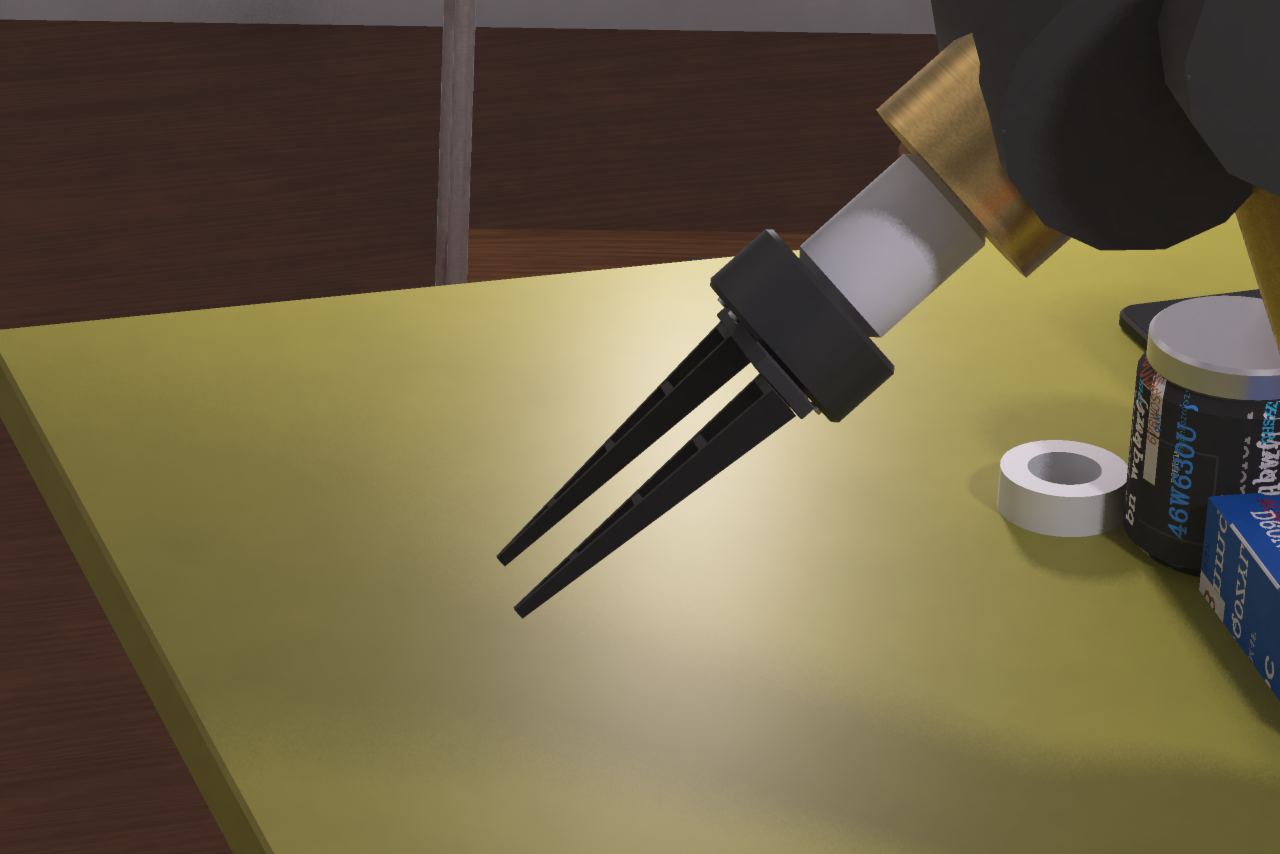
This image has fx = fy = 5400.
The camera is separated from point (535, 2) by 5.30 m.
For point (1207, 528) versus point (767, 276), closer to the camera is point (767, 276).
The distance from the camera to point (963, 273) is 2.54 m.
